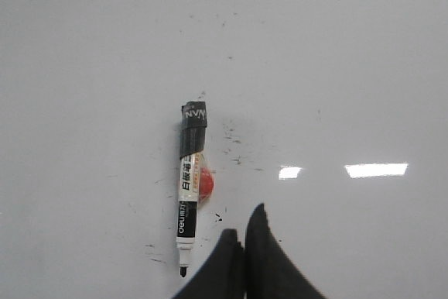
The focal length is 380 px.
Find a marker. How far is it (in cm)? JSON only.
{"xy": [193, 131], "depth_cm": 30.0}
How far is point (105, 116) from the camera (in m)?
0.33
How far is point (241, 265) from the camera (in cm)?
10.9
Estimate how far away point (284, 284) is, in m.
0.09
